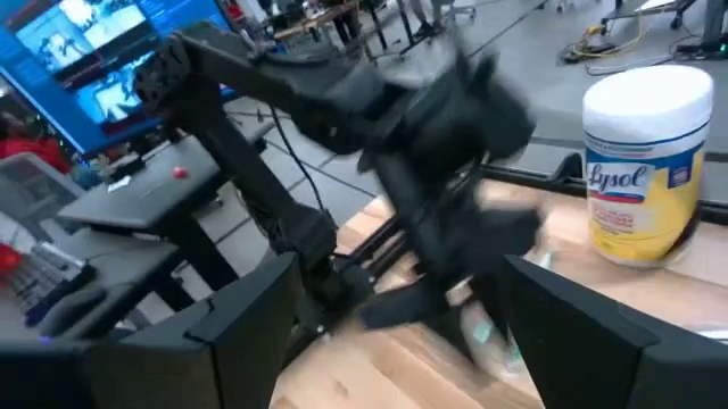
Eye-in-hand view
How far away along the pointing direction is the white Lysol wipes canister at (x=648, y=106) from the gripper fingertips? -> The white Lysol wipes canister at (x=648, y=106) is 258 mm ahead.
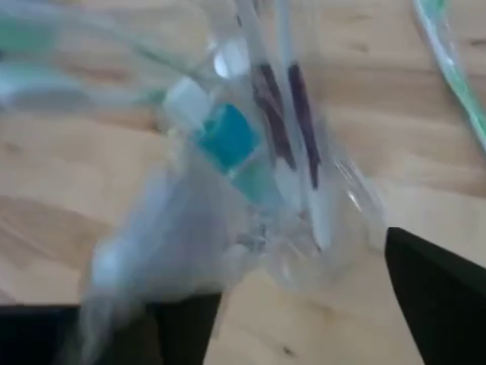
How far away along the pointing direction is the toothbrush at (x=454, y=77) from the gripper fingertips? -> The toothbrush at (x=454, y=77) is 123 mm ahead.
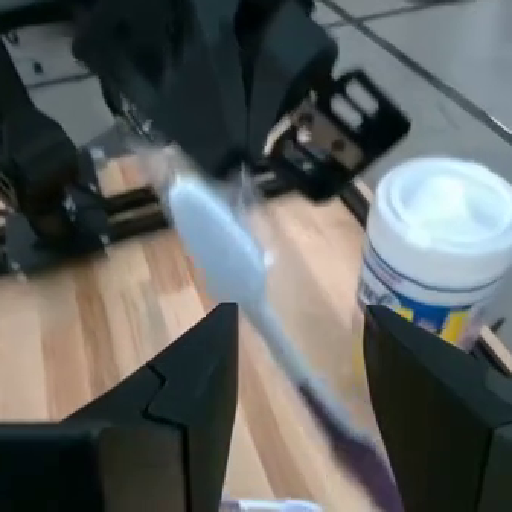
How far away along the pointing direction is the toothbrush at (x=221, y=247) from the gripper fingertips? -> The toothbrush at (x=221, y=247) is 20 mm ahead.
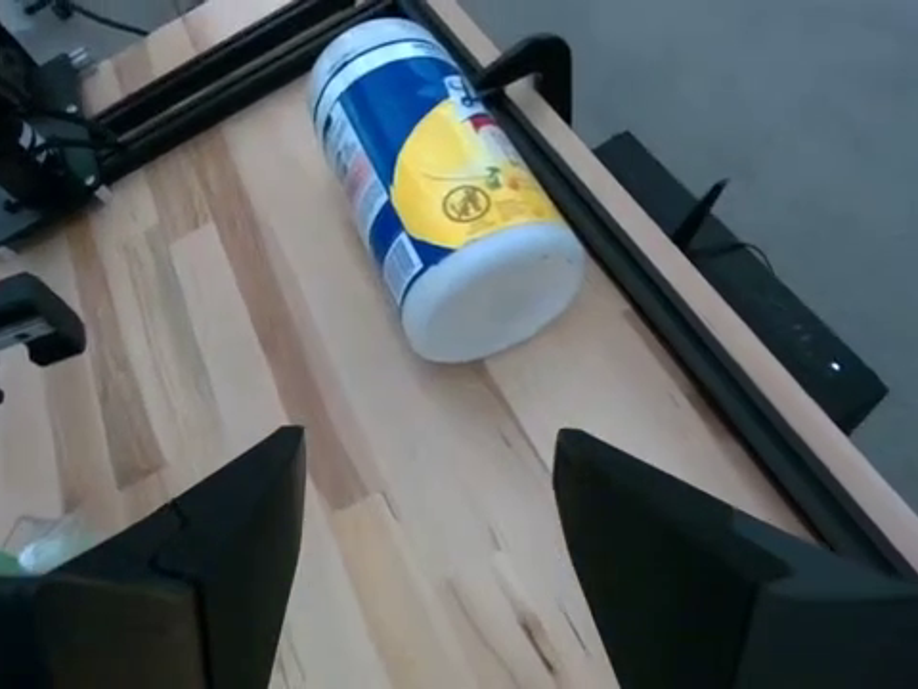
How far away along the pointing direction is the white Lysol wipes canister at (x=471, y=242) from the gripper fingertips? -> The white Lysol wipes canister at (x=471, y=242) is 211 mm ahead.
